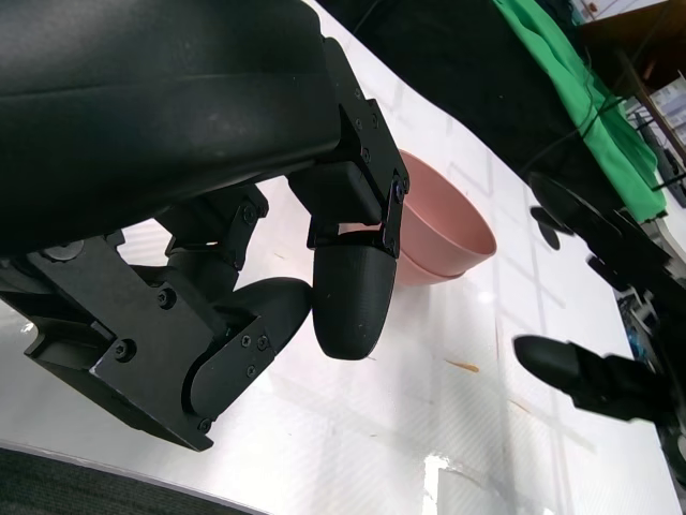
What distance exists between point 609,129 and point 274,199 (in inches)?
33.58

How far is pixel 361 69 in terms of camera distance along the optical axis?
502 mm

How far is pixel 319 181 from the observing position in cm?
12.3

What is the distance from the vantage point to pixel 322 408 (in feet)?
0.876

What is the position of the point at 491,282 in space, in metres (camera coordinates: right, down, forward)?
(0.160, 0.028, 0.476)

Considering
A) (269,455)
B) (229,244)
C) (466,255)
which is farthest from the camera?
(466,255)

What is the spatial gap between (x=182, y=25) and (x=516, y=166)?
981 mm

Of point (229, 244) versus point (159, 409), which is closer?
point (159, 409)

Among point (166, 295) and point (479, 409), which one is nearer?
point (166, 295)

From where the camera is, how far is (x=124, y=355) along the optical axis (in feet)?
0.263

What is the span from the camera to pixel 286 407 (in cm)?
25.2

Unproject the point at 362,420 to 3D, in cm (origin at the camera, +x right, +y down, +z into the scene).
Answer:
(0.9, 10.9, 28.3)

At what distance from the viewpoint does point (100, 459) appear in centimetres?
18.5

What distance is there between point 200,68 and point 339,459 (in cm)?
25.0

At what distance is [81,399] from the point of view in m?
0.190

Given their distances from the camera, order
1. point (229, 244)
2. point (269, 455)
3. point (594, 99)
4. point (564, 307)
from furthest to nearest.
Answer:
point (594, 99) > point (564, 307) > point (269, 455) > point (229, 244)

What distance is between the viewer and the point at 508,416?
387 millimetres

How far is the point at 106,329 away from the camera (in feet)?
0.248

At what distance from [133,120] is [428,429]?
0.313 m

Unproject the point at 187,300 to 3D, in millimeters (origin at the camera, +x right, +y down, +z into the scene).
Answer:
(-35, 9, 91)

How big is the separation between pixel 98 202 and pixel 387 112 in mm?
474

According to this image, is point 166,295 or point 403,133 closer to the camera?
point 166,295

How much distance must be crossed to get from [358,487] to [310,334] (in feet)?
0.325
